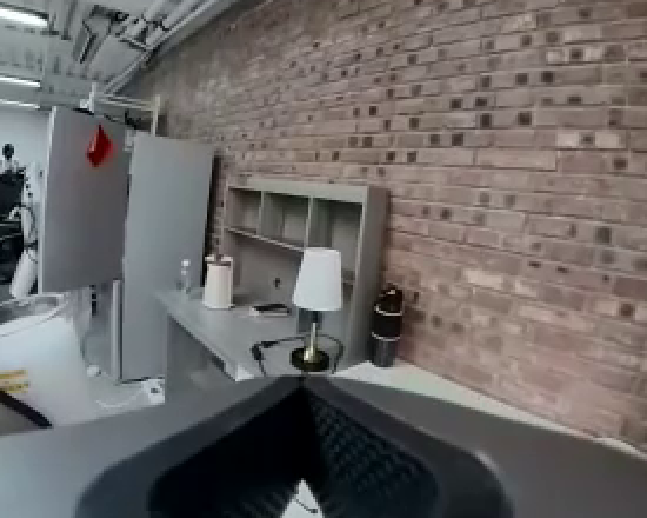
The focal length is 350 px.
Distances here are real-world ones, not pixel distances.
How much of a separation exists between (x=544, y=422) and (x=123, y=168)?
6.478 ft

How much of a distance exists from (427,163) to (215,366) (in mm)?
1374

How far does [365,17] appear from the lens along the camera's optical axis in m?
1.229

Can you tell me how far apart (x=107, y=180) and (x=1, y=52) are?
14.508ft

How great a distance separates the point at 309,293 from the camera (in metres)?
1.069

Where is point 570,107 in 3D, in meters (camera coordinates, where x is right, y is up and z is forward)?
(0.659, 0.378, 0.787)

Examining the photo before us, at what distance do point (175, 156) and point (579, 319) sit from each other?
1.917 m

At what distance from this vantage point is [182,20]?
6.883 ft

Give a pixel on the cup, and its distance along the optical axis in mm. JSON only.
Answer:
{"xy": [27, 342], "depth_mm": 123}

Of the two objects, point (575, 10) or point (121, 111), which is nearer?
point (575, 10)

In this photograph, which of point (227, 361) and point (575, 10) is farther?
point (227, 361)

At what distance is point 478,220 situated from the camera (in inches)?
39.62

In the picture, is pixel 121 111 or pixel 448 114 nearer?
pixel 448 114

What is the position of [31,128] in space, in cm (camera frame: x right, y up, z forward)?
(-445.5, 186.8, 421.7)

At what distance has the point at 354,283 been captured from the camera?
3.856 feet

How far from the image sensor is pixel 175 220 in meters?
1.897

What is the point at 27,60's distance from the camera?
358.9 cm

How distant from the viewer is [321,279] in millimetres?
1069
